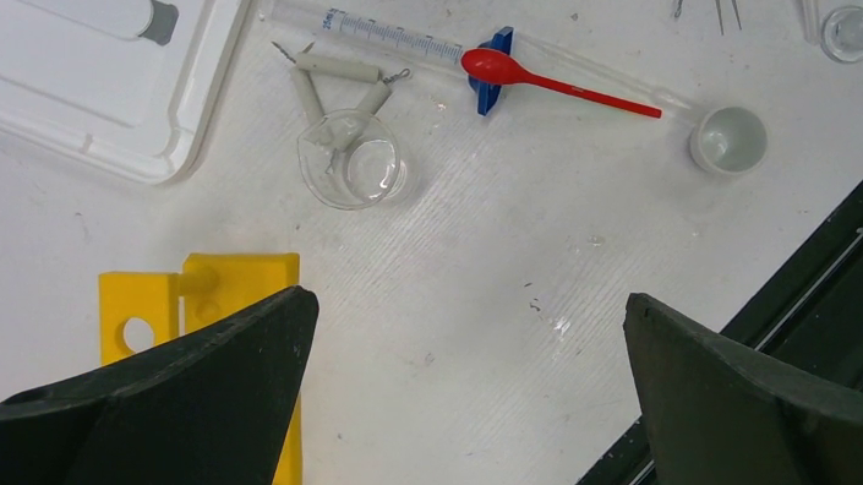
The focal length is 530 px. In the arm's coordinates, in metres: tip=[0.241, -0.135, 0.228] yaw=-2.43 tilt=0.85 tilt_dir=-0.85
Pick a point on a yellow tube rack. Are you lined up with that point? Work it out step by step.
Yellow tube rack: pixel (202, 309)
Going straight down, the gripper lands at: (484, 255)
Error right in the image: about -0.194 m
Error up in the image: about -0.037 m
Image right, in the arm's axes = (cos(yaw), sin(yaw)) = (cos(-2.43), sin(-2.43)) = (-0.757, -0.653)
Image up, in the arm's axes = (-sin(yaw), cos(yaw)) = (0.653, -0.757)
Move = error right * image right + error up * image up = -0.194 * (-0.757, -0.653) + (-0.037) * (0.653, -0.757) = (0.123, 0.155) m
New position = tip + move = (0.241, -0.135) + (0.123, 0.155) = (0.364, 0.020) m
Length of the move = sqrt(0.123^2 + 0.155^2) = 0.198 m
Lined up (within 0.02 m)? 0.198 >= 0.02, so no
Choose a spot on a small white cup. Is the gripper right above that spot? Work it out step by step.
Small white cup: pixel (728, 140)
Going straight down, the gripper lands at: (484, 255)
Error right in the image: about 0.166 m
Error up in the image: about 0.080 m
Image right, in the arm's axes = (cos(yaw), sin(yaw)) = (cos(-2.43), sin(-2.43)) = (-0.757, -0.653)
Image up, in the arm's axes = (-sin(yaw), cos(yaw)) = (0.653, -0.757)
Move = error right * image right + error up * image up = 0.166 * (-0.757, -0.653) + 0.080 * (0.653, -0.757) = (-0.073, -0.169) m
New position = tip + move = (0.241, -0.135) + (-0.073, -0.169) = (0.168, -0.304) m
Length of the move = sqrt((-0.073)^2 + (-0.169)^2) = 0.184 m
Lined up (within 0.02 m)? 0.184 >= 0.02, so no
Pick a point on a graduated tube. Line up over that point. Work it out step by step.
Graduated tube: pixel (386, 33)
Going straight down, the gripper lands at: (484, 255)
Error right in the image: about -0.066 m
Error up in the image: about 0.150 m
Image right, in the arm's axes = (cos(yaw), sin(yaw)) = (cos(-2.43), sin(-2.43)) = (-0.757, -0.653)
Image up, in the arm's axes = (-sin(yaw), cos(yaw)) = (0.653, -0.757)
Move = error right * image right + error up * image up = -0.066 * (-0.757, -0.653) + 0.150 * (0.653, -0.757) = (0.148, -0.070) m
New position = tip + move = (0.241, -0.135) + (0.148, -0.070) = (0.389, -0.205) m
Length of the move = sqrt(0.148^2 + (-0.070)^2) = 0.164 m
Lined up before the move (within 0.02 m)? 0.164 >= 0.02, so no
